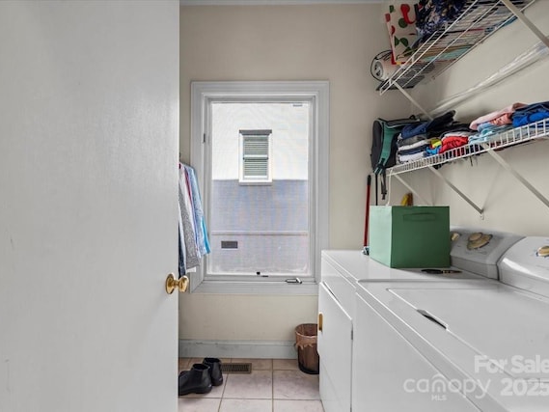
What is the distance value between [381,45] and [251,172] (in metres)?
1.46

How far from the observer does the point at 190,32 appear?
2.47m

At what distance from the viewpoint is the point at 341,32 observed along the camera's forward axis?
97.3 inches

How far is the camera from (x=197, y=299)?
2462 millimetres

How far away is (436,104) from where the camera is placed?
6.81ft

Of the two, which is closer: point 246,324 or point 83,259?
point 83,259

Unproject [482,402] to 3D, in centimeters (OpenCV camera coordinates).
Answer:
(35, 33, 52)

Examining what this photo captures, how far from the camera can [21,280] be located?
1.39 feet

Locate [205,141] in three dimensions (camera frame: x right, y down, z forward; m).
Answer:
(-0.58, -0.54, 2.54)

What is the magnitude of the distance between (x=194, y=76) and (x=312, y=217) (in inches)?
59.9

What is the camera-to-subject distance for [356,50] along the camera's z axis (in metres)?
2.48

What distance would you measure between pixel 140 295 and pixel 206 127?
1999 mm

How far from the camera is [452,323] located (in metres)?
0.78

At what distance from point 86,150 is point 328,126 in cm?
215

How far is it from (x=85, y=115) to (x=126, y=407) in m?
0.67

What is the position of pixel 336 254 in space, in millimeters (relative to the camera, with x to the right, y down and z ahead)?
(366, 288, 1822)

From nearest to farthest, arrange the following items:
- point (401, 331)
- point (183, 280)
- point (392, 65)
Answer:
point (401, 331) → point (183, 280) → point (392, 65)

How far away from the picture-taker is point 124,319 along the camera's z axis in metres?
0.70

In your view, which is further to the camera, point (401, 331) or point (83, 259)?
point (401, 331)

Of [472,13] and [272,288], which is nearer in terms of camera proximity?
[472,13]

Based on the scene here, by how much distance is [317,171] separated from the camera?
8.24ft

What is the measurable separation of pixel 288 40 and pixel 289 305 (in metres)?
2.16

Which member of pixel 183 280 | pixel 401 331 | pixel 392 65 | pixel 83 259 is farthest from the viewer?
pixel 392 65
